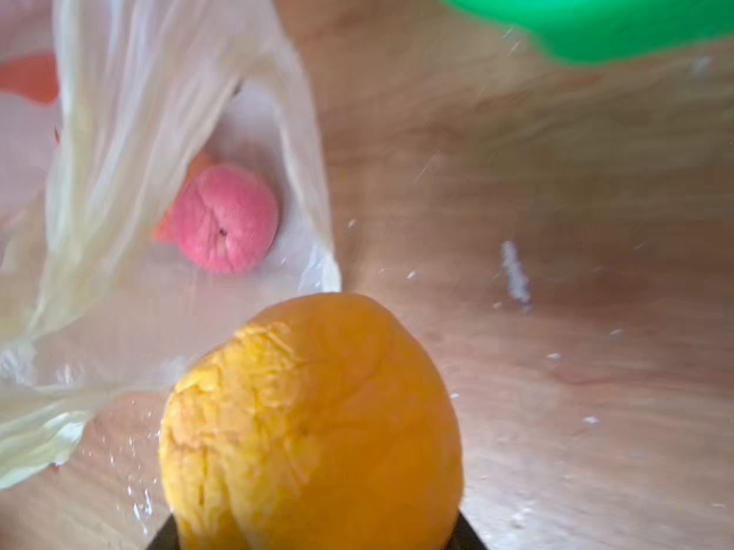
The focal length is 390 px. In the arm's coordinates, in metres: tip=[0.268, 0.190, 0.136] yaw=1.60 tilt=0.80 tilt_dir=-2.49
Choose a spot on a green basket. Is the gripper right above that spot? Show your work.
Green basket: at (608, 0)
Where the gripper would land: (319, 508)
Error right in the picture ≈ 0.069 m
Error up in the picture ≈ 0.114 m
Picture right, in the arm's axes = (cos(yaw), sin(yaw)) = (cos(1.60), sin(1.60)) = (-0.029, 1.000)
Picture up, in the arm's axes = (-sin(yaw), cos(yaw)) = (-1.000, -0.029)
Move = error right × picture right + error up × picture up = 0.069 × (-0.029, 1.000) + 0.114 × (-1.000, -0.029) = (-0.116, 0.066) m
Goal = tip + move = (0.268, 0.190) + (-0.116, 0.066) = (0.152, 0.256) m
Distance to move = √((-0.116)² + 0.066²) = 0.133 m
Lined up (within 0.02 m)? 0.133 ≥ 0.02, so no
